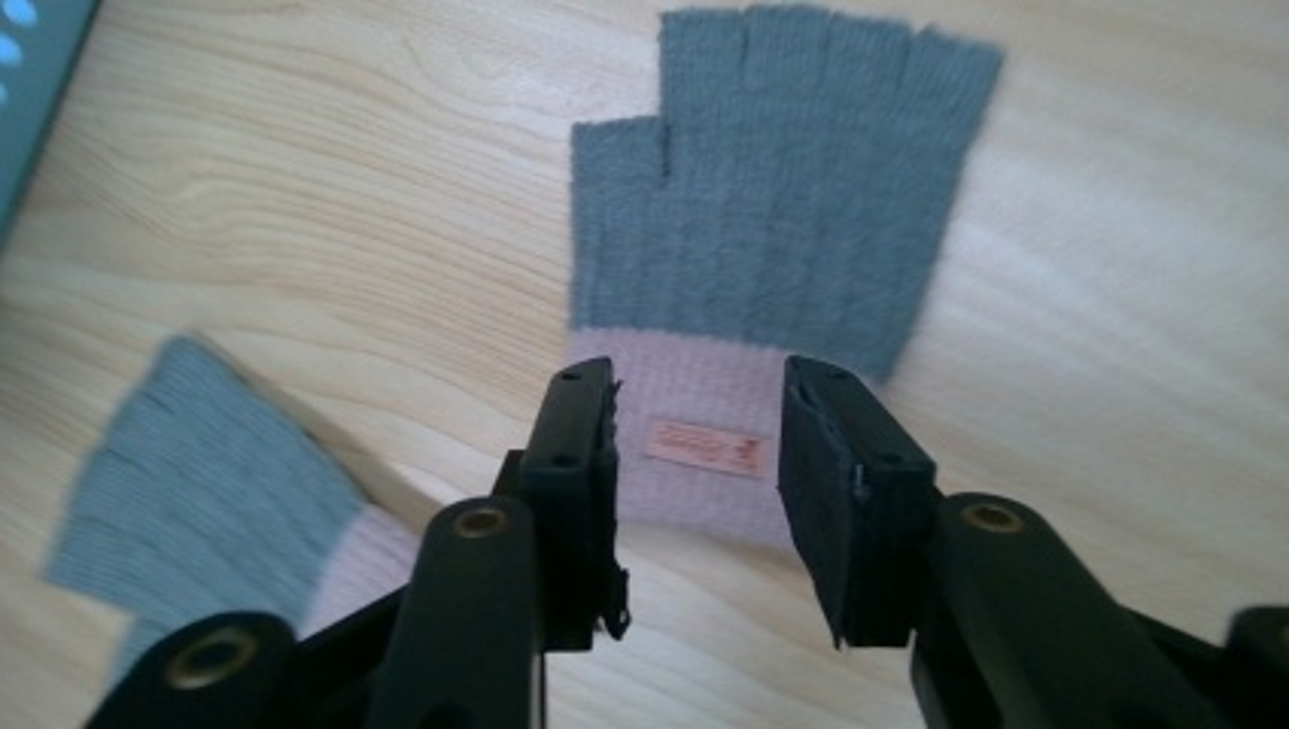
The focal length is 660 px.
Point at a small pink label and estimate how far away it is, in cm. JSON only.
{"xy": [685, 444], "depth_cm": 17.4}
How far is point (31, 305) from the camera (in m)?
0.244
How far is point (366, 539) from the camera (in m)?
0.200
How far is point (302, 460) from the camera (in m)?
0.207
